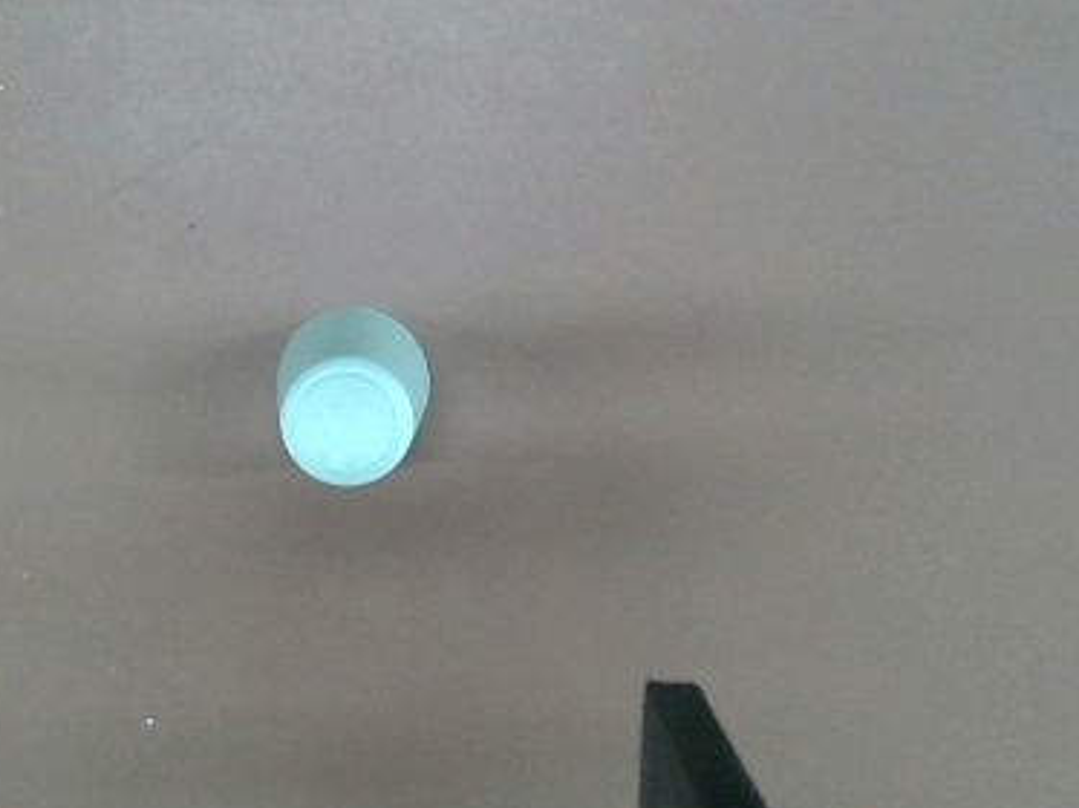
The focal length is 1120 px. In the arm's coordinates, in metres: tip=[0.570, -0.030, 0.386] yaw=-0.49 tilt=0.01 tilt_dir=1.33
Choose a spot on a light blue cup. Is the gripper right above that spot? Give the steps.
Light blue cup: at (350, 370)
Where the gripper would land: (368, 367)
Gap right in the image ≈ -0.007 m
Gap up in the image ≈ -0.002 m
Image right, in the arm's axes = (cos(yaw), sin(yaw)) = (cos(-0.49), sin(-0.49)) = (0.882, -0.471)
Image up, in the arm's axes = (-sin(yaw), cos(yaw)) = (0.471, 0.882)
Move = gap right × image right + gap up × image up = -0.007 × (0.882, -0.471) + (-0.002) × (0.471, 0.882) = (-0.007, 0.002) m
Target = tip + move = (0.570, -0.030) + (-0.007, 0.002) = (0.563, -0.028) m
Distance to move = √((-0.007)² + 0.002²) = 0.007 m
Lined up (within 0.02 m)? 0.007 < 0.02, so yes
